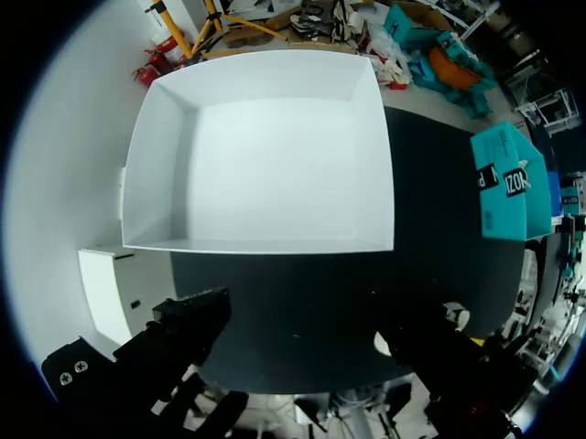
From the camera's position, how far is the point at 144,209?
25.1cm

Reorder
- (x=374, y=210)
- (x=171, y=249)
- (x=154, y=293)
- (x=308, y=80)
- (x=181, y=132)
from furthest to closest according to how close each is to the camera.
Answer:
(x=154, y=293) → (x=181, y=132) → (x=308, y=80) → (x=374, y=210) → (x=171, y=249)

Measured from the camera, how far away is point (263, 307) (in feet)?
1.13

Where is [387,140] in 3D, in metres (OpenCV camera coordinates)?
(0.106, -0.106, 0.203)

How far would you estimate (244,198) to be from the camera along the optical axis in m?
0.34

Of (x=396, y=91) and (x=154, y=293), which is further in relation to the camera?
(x=396, y=91)

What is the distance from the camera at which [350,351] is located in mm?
352

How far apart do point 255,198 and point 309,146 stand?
14.0 cm

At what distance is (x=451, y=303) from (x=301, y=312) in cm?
38.8

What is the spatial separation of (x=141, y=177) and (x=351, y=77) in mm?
404

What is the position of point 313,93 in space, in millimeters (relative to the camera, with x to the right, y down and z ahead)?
(24, -267, 322)

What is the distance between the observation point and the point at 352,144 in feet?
1.12

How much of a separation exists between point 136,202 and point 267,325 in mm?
333

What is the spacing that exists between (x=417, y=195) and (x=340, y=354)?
0.38m

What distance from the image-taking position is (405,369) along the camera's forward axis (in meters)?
0.36

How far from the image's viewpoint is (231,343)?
13.60 inches

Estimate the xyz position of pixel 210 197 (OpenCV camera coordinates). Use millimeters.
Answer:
(-175, -56, 338)

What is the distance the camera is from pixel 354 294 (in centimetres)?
34.9

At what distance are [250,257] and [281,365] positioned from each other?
0.26m

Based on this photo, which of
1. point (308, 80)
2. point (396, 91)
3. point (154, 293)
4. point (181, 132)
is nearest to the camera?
point (308, 80)

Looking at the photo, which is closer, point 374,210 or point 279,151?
point 374,210

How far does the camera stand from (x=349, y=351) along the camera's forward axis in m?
0.35

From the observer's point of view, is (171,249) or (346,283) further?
(346,283)
